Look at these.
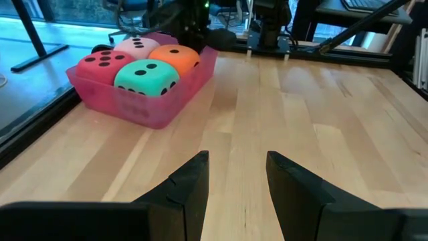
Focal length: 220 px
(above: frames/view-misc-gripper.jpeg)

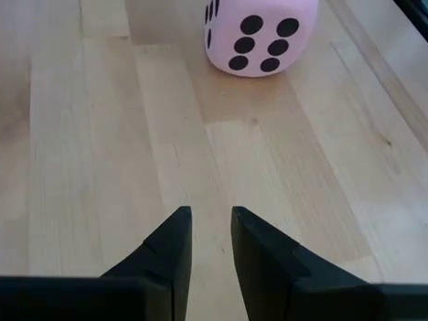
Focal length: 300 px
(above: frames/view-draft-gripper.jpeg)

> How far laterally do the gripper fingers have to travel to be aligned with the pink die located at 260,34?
5.1cm to the right
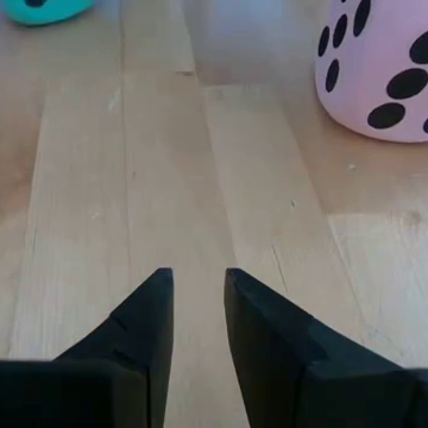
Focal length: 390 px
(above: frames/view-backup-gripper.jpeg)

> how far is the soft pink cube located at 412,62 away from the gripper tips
14.6cm
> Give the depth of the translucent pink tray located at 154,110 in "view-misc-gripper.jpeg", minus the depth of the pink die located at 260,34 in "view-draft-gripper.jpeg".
9.5cm
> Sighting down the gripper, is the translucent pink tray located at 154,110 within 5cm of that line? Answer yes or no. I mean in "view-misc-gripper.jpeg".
no
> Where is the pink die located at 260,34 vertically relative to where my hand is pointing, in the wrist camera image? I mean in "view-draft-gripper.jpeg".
7.4cm up
